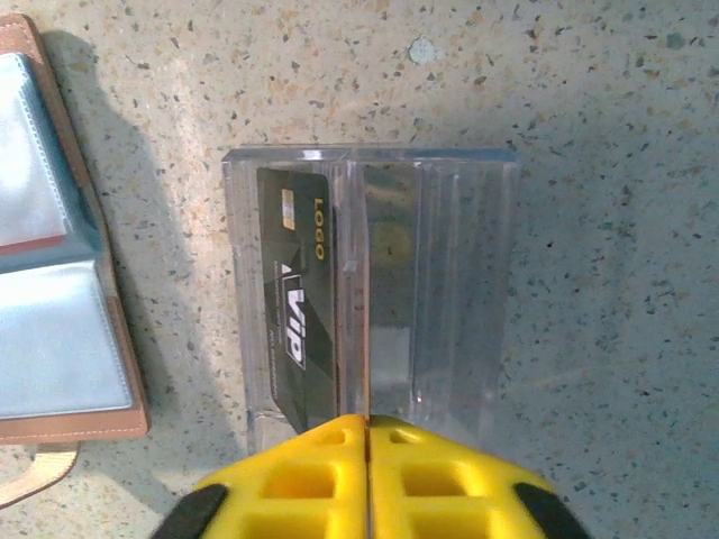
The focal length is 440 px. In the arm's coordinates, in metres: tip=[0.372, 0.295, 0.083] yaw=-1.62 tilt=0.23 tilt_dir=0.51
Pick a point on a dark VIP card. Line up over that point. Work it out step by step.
Dark VIP card: pixel (296, 210)
Where the gripper would land: (388, 326)
Error right in the image ≈ -0.016 m
Error up in the image ≈ 0.046 m
Image right, in the arm's axes = (cos(yaw), sin(yaw)) = (cos(-1.62), sin(-1.62)) = (-0.049, -0.999)
Image up, in the arm's axes = (-sin(yaw), cos(yaw)) = (0.999, -0.049)
Move = error right · image right + error up · image up = -0.016 · (-0.049, -0.999) + 0.046 · (0.999, -0.049) = (0.047, 0.014) m
Goal = tip + move = (0.372, 0.295) + (0.047, 0.014) = (0.419, 0.309) m
Distance to move = √(0.047² + 0.014²) = 0.049 m
Lined up before moving (within 0.02 m)? 0.049 ≥ 0.02, so no
